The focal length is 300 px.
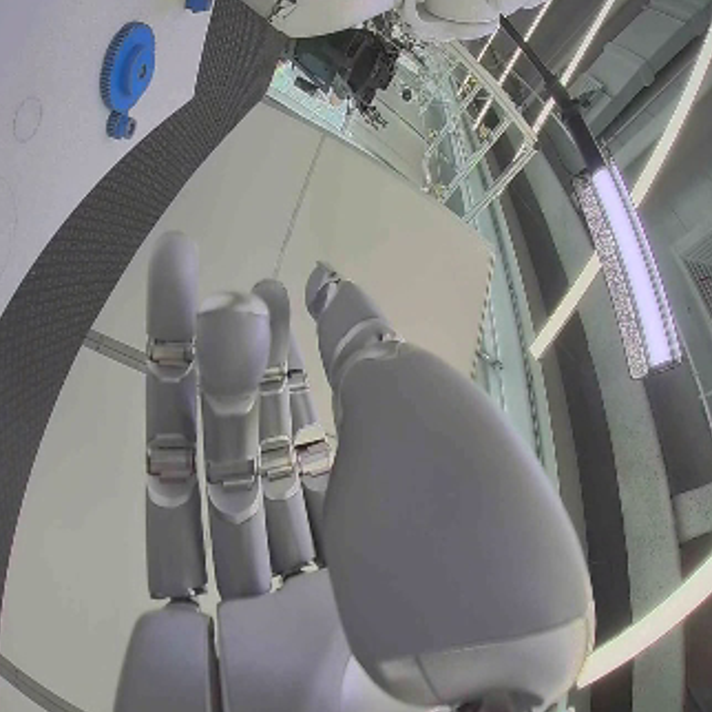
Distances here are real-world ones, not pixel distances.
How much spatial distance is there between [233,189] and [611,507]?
8.426 feet

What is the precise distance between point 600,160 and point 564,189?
8.041ft

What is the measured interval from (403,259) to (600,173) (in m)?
0.845

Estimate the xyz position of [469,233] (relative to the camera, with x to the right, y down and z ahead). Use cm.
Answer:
(52.6, -46.8, 130.3)

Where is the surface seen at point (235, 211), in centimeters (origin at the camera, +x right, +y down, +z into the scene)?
(-49.8, -48.4, 114.0)

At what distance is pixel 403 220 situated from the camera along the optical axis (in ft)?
4.122

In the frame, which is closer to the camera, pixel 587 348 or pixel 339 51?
pixel 339 51

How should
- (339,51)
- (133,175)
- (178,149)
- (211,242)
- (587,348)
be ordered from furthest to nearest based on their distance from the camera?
1. (587,348)
2. (339,51)
3. (211,242)
4. (178,149)
5. (133,175)

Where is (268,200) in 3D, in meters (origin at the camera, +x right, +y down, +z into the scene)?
(-0.367, -0.527, 1.176)

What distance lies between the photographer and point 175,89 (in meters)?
0.254

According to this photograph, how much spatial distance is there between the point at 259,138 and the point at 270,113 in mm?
119

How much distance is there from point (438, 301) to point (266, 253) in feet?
2.452

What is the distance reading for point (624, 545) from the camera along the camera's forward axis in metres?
1.237

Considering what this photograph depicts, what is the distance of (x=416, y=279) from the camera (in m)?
1.263

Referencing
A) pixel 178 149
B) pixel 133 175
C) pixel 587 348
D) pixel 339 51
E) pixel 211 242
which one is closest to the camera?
pixel 133 175

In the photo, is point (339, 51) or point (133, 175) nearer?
point (133, 175)

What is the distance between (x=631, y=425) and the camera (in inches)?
54.54

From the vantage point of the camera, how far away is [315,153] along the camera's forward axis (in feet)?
4.021

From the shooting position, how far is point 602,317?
1.715 m

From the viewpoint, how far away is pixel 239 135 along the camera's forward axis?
115.4cm

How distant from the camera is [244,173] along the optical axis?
115.4 centimetres

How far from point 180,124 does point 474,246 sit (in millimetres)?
1286
